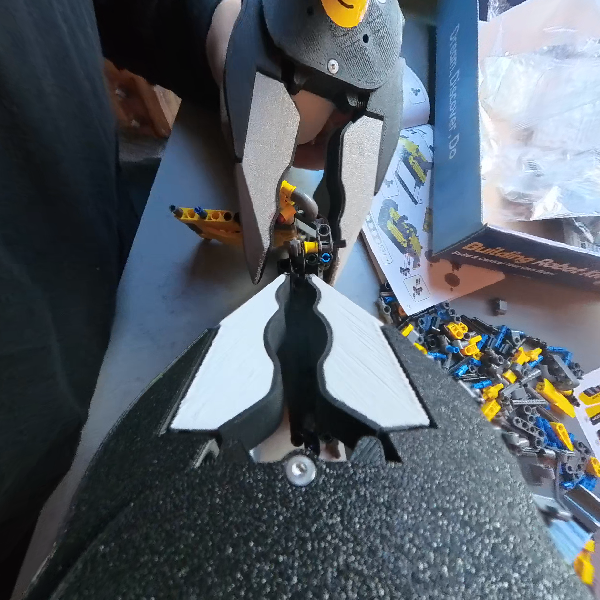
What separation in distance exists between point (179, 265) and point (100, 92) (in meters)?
0.128

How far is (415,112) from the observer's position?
0.272 metres

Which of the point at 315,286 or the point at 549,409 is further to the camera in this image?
the point at 549,409

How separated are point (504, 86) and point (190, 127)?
314 millimetres

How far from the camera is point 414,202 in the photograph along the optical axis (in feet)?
0.837

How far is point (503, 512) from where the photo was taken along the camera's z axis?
4.8cm

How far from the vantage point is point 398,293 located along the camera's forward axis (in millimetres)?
225

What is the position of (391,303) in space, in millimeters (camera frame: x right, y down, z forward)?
(81, 4, 229)

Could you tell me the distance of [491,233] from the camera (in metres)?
0.188

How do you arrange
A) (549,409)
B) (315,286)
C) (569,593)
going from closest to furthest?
(569,593) → (315,286) → (549,409)

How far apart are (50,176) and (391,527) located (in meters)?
0.218

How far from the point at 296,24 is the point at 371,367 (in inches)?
6.07

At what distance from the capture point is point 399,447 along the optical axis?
59 millimetres

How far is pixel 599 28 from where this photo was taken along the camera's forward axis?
0.725 feet

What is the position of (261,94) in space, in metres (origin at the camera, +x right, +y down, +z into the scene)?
(-0.018, -0.098, 0.126)

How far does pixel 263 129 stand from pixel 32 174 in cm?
12.5

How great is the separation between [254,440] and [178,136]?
0.879 ft

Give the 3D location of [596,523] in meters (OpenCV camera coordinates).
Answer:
(0.227, 0.171, 0.193)

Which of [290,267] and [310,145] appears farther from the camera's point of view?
[310,145]

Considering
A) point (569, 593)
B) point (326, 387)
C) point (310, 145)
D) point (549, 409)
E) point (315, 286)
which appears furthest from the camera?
point (549, 409)

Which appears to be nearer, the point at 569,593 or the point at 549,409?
the point at 569,593

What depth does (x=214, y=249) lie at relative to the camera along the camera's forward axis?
22.0 cm

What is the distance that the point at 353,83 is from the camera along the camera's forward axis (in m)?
0.136
